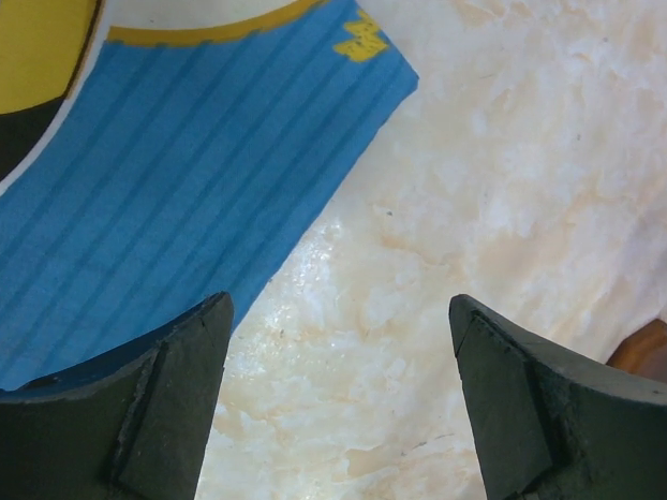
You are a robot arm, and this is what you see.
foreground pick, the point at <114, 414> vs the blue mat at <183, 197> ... The point at <114, 414>.
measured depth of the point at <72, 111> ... 15.7 centimetres.
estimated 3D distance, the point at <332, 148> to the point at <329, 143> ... 0.3 centimetres.
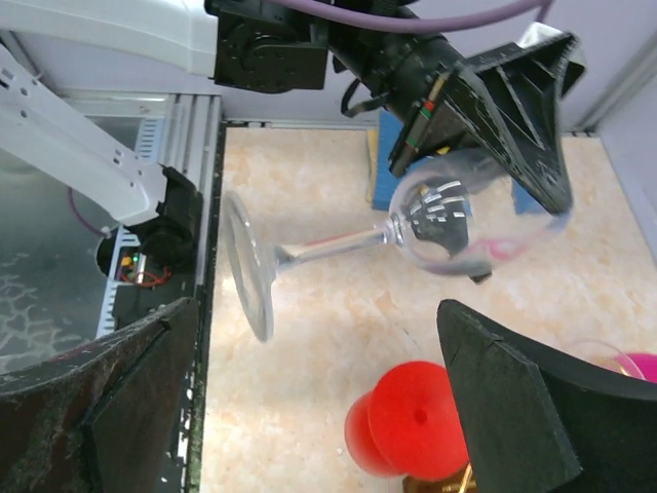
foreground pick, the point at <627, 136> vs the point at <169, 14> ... The point at <169, 14>.
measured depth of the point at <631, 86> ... 71.0 centimetres.
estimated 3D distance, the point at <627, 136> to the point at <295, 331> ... 70.9 centimetres.
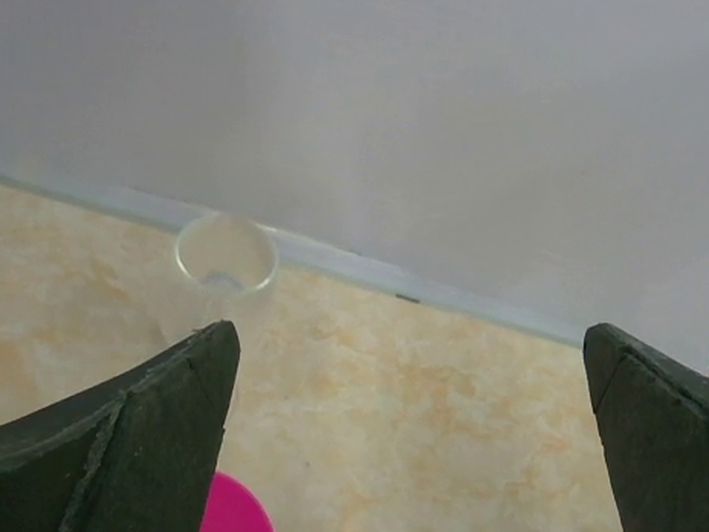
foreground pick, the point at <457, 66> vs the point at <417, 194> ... The point at <457, 66>.
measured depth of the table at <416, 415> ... 52.6 centimetres.
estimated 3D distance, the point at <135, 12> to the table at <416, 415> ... 39.0 centimetres.
